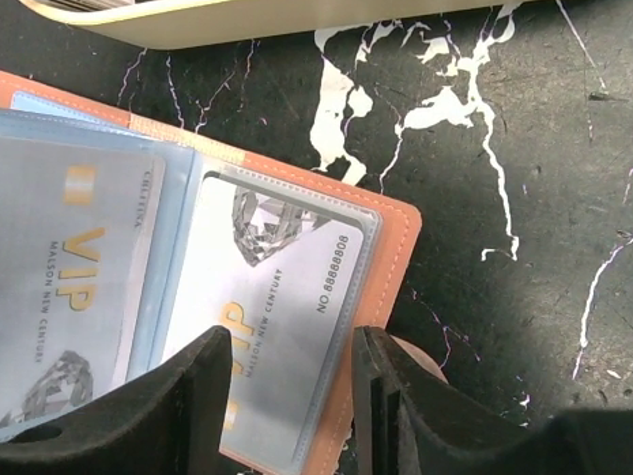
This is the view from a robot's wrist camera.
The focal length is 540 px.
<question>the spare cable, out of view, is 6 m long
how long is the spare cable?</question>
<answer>6 m</answer>
<question>At what distance from the camera does the spot at (181, 40) appear? No need to be exact.</question>
<answer>about 16 cm</answer>
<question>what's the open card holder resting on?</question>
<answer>a black marbled surface with white veins</answer>
<question>Depth reading at the card holder at (396, 236)? No need to be exact.</question>
<answer>about 16 cm</answer>
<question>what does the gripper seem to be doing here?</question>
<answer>probably handling the open card holder</answer>
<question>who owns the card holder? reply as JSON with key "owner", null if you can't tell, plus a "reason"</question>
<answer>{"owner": null, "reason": "can't tell who owns it from the photo"}</answer>
<question>How far from the camera would you say the spot at (463, 302) is? No need to be exact.</question>
<answer>about 16 cm</answer>
<question>What is the Euclidean distance between the spot at (463, 302) and the card holder at (396, 236)? No need to be exact.</question>
<answer>about 3 cm</answer>
